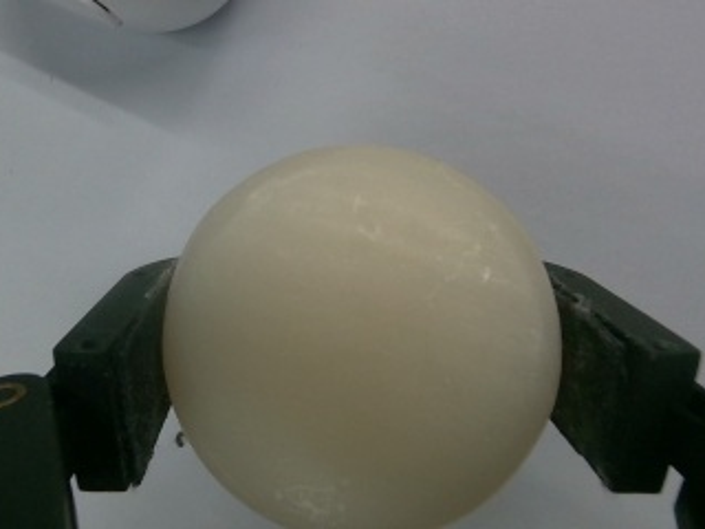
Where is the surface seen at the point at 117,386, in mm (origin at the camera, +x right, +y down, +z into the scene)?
(-33, 17, 65)

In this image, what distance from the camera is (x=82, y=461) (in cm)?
6.6

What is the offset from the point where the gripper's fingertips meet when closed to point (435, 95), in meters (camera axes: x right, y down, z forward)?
(0.030, -0.065, 0.057)

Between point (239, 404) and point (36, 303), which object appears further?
point (36, 303)

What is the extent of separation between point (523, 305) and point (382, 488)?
0.120 ft

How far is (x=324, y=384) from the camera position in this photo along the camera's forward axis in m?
0.076

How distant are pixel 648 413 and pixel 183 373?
0.071m

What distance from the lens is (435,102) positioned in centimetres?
17.0

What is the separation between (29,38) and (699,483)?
0.815 feet

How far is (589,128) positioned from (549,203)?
1.14 inches

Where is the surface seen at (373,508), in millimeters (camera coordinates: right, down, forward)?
(3, 39, 77)

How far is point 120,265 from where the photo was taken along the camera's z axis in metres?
0.167

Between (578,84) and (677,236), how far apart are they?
0.058 metres

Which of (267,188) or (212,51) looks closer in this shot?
(267,188)

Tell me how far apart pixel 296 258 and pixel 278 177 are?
0.014 metres

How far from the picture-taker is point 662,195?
16.0 cm

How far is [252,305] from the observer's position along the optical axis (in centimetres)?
7.6

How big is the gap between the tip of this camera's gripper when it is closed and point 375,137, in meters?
0.076

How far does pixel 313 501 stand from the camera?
0.077 m

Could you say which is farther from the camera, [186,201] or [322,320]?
[186,201]

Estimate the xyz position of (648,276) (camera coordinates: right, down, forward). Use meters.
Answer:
(0.091, 0.004, 0.156)

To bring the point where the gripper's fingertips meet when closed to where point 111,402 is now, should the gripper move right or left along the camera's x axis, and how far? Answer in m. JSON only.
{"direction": "left", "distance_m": 0.033}

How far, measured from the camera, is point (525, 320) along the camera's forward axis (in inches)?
3.04

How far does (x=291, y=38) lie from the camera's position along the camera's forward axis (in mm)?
178

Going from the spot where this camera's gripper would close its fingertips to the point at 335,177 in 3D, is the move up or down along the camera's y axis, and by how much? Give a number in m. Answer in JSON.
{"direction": "up", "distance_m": 0.020}
